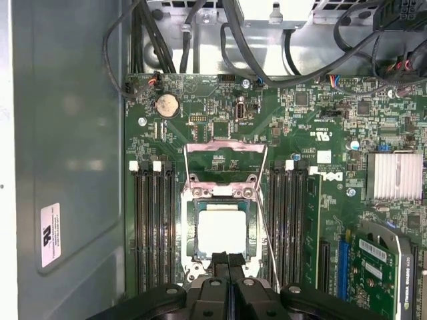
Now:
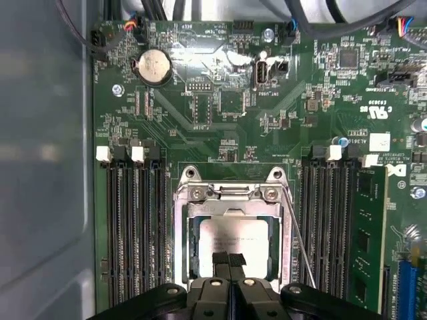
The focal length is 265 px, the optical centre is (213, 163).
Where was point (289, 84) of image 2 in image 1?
[260, 117]
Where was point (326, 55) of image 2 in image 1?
[286, 96]
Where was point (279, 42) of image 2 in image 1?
[253, 88]
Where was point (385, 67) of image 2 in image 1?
[327, 104]
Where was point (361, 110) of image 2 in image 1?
[311, 134]
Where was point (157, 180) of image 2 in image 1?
[169, 183]
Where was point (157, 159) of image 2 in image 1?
[169, 169]
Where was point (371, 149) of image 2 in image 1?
[318, 162]
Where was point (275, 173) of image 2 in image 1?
[251, 179]
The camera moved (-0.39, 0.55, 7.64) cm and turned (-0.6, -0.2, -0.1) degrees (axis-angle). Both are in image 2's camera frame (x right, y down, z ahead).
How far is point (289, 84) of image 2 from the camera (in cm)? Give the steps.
Same point in image 1: (260, 117)
Lens distortion: small
With the camera's turn undone = (260, 117) rotated by (0.6, 0.2, 0.1) degrees = (261, 114)
Parallax in y = 114 - 84 = 30 px
Pixels from centre = 114 - 163 = -49 px
Depth = (focal length * move down - pixels from centre * move ahead) / parallax = (265 * 0.55 - (-49) * 7.64) / 30 = (145.75 - (-374.36)) / 30 = 520.11 / 30 = 17.3 cm
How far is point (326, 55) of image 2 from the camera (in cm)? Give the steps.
Same point in image 1: (286, 96)
Lens distortion: small
With the camera's turn undone = (286, 96) rotated by (0.6, 0.2, 0.1) degrees = (287, 93)
Parallax in x = 287 - 326 = -39 px
Pixels from centre = 287 - 213 = 74 px
Depth = (focal length * move right - pixels from centre * move ahead) / parallax = (265 * (-0.39) - 74 * 7.64) / (-39) = (-103.35 - 565.36) / (-39) = -668.71 / (-39) = 17.1 cm
